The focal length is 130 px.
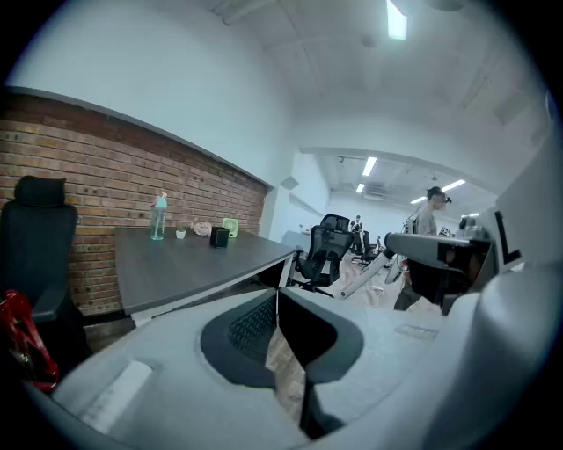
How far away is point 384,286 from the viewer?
2.344m

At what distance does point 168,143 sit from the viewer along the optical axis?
729mm

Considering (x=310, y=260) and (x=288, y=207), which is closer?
(x=310, y=260)

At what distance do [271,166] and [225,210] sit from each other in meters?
0.877

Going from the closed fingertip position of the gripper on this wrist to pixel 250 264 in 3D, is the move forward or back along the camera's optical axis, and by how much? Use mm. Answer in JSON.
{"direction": "forward", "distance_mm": 554}

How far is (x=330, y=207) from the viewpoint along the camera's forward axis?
222.01 inches

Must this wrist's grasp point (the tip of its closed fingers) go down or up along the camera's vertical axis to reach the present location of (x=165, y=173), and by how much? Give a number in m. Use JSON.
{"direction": "up", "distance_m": 0.432}

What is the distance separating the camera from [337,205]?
5.497 m

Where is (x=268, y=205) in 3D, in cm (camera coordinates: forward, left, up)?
(200.7, 17.1, 28.2)

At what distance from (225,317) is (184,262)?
595 mm

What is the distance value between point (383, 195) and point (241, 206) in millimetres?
5767

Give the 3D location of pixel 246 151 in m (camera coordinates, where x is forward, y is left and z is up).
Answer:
(1.290, 0.352, 0.767)

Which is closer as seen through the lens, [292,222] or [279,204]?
[279,204]

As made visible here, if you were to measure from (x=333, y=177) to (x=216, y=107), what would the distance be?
17.108 feet

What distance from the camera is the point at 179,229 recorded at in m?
0.754

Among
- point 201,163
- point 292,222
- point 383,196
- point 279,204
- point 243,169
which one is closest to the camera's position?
point 201,163

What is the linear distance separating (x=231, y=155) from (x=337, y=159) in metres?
3.609

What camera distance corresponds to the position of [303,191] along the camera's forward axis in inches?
118.72

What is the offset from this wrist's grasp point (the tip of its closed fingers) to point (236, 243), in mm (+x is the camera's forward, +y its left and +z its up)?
(861, 338, -100)

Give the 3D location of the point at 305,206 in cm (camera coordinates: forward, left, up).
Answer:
(363.4, -71.5, 49.0)

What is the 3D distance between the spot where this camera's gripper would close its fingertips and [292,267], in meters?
1.885

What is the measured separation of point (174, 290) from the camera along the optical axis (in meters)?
0.318

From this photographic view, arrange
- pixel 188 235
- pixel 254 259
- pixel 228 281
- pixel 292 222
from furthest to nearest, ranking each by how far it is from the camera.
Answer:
pixel 292 222 > pixel 188 235 > pixel 254 259 > pixel 228 281

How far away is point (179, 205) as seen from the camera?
3.091 feet

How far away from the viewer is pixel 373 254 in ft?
11.802

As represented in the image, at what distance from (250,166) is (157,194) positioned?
3.137 feet

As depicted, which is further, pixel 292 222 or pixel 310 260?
pixel 292 222
